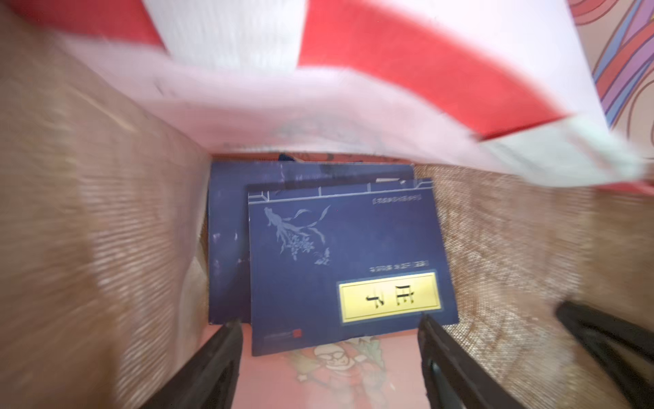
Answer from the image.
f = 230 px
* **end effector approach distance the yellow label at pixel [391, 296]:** 8.9 centimeters
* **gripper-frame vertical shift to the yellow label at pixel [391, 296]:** Down 8.0 centimeters
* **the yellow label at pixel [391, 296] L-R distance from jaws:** Right 5.9 centimeters
